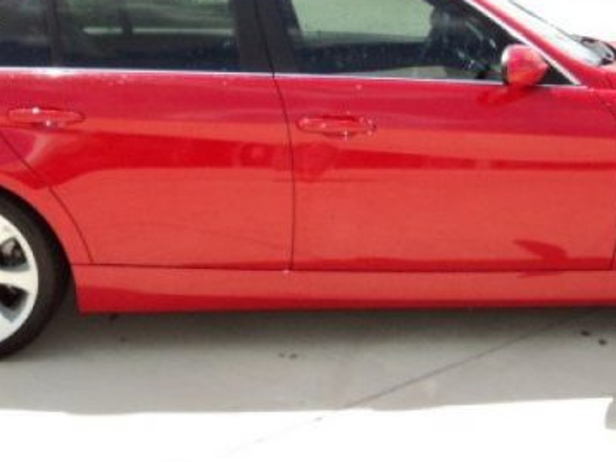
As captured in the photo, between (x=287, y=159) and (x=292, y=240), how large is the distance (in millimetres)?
310

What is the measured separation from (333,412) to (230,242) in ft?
2.46

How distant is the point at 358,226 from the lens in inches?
165

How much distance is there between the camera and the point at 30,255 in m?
4.25

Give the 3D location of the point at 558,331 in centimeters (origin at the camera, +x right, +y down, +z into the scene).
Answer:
(102, 41, 465)

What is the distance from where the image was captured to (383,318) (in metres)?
4.83

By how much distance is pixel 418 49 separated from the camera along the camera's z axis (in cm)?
428

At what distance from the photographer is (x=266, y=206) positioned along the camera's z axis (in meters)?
4.18

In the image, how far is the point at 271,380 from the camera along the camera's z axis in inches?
167

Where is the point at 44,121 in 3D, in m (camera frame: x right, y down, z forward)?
(-0.96, -0.40, 4.14)

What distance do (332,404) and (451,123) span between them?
3.60 feet

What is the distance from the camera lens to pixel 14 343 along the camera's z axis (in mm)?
4354

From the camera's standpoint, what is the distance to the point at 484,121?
4144 mm

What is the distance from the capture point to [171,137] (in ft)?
13.6

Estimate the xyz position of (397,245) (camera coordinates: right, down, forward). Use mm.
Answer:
(333, 54, 4220)

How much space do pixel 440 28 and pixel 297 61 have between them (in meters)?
0.56

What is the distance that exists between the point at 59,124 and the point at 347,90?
1.06 m

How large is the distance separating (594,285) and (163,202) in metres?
1.66
